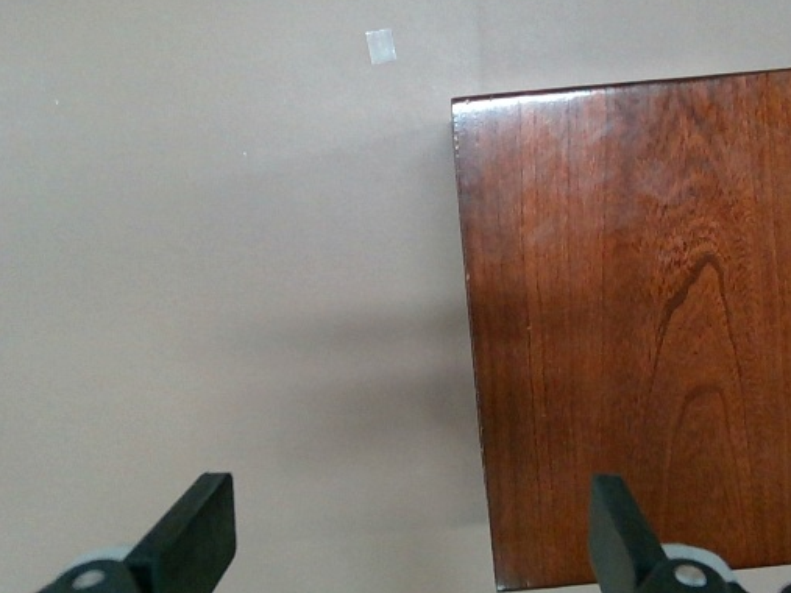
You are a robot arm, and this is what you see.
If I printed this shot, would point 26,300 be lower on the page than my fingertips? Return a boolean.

False.

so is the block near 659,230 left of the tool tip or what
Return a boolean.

False

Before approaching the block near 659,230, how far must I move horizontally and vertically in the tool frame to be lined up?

Right by 143 mm; up by 62 mm.

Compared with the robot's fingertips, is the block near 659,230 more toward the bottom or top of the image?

Top.

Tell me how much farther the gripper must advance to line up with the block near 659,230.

229 mm.

